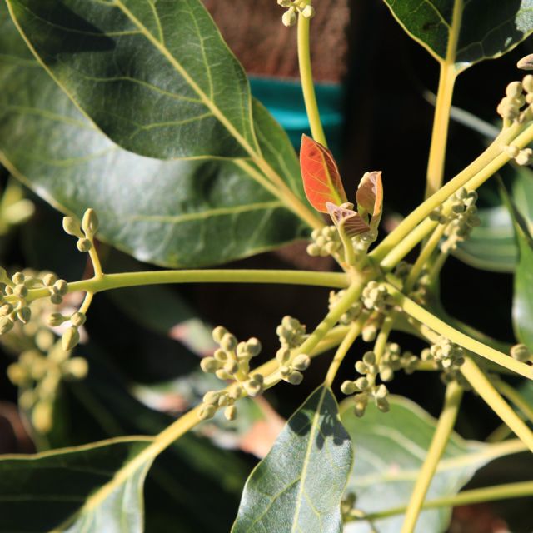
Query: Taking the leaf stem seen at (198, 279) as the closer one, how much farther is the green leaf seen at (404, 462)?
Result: Approx. 3.4 in.
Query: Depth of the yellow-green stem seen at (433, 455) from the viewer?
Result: Approx. 10.2 in.
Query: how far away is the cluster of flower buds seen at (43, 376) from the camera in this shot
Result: Approx. 14.4 in.
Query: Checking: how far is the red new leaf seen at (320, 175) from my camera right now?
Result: Approx. 9.4 in.
